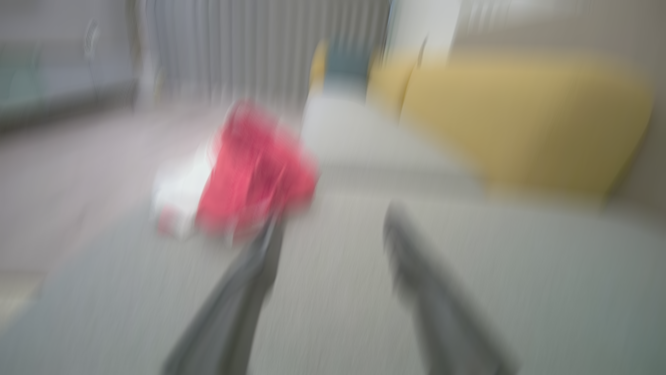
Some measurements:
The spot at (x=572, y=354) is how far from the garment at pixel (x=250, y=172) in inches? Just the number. 15.3
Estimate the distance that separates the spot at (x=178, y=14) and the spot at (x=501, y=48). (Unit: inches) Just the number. 144.0
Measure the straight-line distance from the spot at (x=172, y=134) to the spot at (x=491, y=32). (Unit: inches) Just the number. 81.6
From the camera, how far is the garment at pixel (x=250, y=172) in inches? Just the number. 13.1
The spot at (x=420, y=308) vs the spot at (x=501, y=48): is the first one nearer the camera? yes
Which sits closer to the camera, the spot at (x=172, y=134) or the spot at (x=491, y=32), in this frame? spot at (x=491, y=32)
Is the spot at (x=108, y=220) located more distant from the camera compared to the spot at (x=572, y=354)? yes
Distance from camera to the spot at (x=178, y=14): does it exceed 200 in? no
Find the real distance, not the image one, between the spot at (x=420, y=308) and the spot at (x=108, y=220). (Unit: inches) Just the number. 46.1
